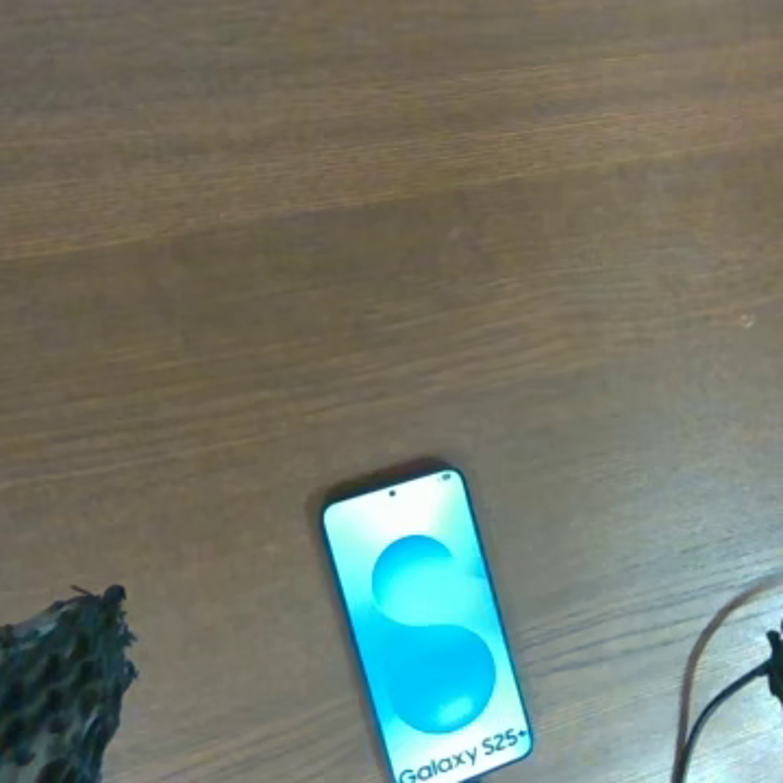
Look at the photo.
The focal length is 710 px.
1. Find the left/right offset of the phone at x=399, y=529 relative to the tips of the gripper.
1. left: 0.032 meters 2. right: 0.032 meters
1. left: 0.032 meters
2. What advance is still needed to bring the fingertips level with the phone?
1. 0.099 meters 2. 0.214 meters
2. 0.214 meters
